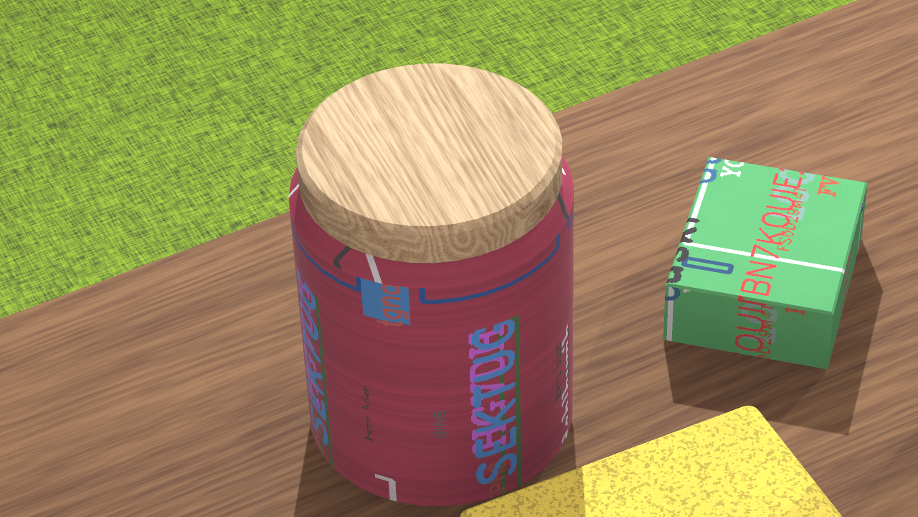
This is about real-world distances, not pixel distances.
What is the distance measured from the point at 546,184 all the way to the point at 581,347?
134 mm

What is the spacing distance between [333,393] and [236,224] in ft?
4.857

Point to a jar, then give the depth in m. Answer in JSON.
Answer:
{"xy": [435, 282], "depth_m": 0.749}

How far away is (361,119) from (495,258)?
0.065 metres

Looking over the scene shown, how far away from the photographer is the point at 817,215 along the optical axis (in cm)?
88.3

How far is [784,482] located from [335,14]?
5.801ft

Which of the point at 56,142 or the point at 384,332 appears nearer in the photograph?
the point at 384,332

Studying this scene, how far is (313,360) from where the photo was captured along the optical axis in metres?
0.804

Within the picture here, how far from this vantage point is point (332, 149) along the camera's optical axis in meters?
0.767

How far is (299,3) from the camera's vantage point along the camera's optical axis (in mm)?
2516

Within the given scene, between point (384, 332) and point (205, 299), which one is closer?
point (384, 332)

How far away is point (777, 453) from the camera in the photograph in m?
0.784

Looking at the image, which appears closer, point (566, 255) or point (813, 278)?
point (566, 255)

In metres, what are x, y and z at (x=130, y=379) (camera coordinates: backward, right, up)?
(-0.871, -0.115, -0.042)

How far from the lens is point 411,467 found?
804 mm

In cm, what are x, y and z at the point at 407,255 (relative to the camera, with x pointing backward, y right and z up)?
(-74.6, -1.6, 0.1)

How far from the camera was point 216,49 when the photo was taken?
2463 mm

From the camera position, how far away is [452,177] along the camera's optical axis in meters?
0.756
